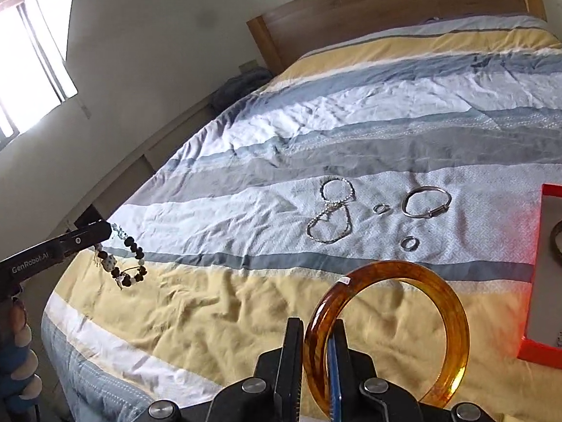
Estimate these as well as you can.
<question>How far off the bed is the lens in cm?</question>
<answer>about 24.9 cm</answer>
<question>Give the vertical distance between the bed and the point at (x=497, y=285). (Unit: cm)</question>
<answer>about 0.0 cm</answer>
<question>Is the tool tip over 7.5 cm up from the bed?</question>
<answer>yes</answer>
